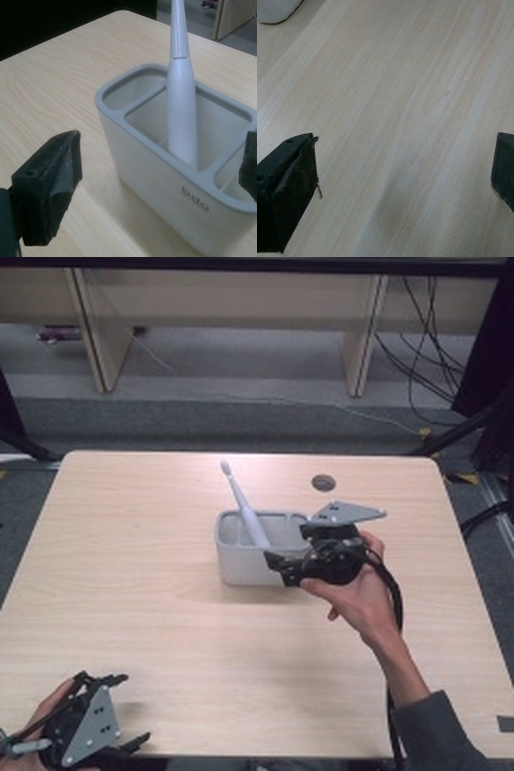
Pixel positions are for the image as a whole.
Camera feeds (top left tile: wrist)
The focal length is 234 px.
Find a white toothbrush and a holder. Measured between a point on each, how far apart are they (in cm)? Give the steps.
White toothbrush: at (179, 101), depth ≈ 17.9 cm
Holder: at (181, 177), depth ≈ 14.0 cm
Gap across the image ≈ 5.1 cm
Depth gap = 17.9 − 14.0 = 3.9 cm
Distance = √(gap across the image² + depth gap²) = √(5.1² + 3.9²) = 6.4 cm
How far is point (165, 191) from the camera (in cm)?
17.6
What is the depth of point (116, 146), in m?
0.200
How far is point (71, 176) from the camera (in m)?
0.085
